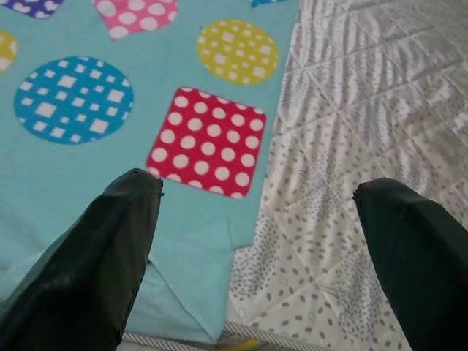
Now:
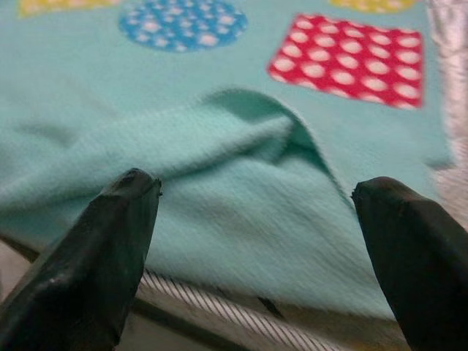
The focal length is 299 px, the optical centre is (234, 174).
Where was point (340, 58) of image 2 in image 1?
[202, 145]
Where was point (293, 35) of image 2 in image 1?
[171, 116]
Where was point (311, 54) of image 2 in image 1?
[182, 140]
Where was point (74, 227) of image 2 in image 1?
on the gripper
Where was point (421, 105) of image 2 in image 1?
[247, 193]
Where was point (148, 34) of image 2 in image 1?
[44, 120]
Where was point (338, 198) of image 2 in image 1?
[171, 295]
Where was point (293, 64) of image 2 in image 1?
[166, 153]
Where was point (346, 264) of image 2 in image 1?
[172, 326]
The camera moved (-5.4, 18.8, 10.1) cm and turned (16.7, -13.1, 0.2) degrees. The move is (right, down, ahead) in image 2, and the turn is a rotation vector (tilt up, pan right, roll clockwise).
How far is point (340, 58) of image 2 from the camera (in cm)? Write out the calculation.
In image 1: (202, 145)
Lens distortion: small
Without the rotation = (202, 145) rotated by (-16.7, 13.1, -0.2) degrees = (271, 233)
Parallax in y = 233 - 58 = 175 px
Pixels from centre = 233 - 174 = 59 px
Depth = (focal length × move down - pixels from centre × move ahead) / parallax = (299 × 18.8 - 59 × 10.1) / 175 = (5621.2 - 595.9) / 175 = 5025.3 / 175 = 28.7 cm
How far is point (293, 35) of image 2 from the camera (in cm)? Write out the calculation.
In image 1: (171, 116)
Lens distortion: small
Without the rotation = (171, 116) rotated by (-16.7, 13.1, -0.2) degrees = (241, 205)
Parallax in y = 205 - 35 = 170 px
Pixels from centre = 205 - 174 = 31 px
Depth = (focal length × move down - pixels from centre × move ahead) / parallax = (299 × 18.8 - 31 × 10.1) / 170 = (5621.2 - 313.1) / 170 = 5308.1 / 170 = 31.2 cm
